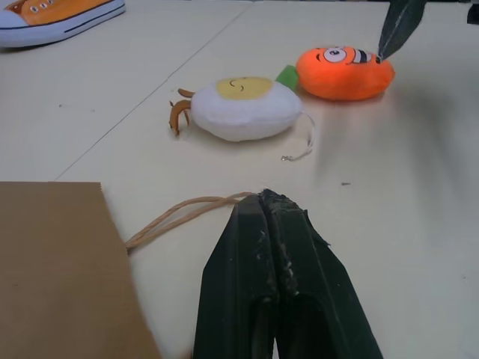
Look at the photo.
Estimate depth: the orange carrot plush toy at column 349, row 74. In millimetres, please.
263 mm
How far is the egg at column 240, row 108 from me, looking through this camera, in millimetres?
225 mm
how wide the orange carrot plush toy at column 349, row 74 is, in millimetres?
48 mm
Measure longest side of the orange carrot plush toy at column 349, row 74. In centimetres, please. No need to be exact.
9 cm
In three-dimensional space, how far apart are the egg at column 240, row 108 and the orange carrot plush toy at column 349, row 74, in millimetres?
112 mm
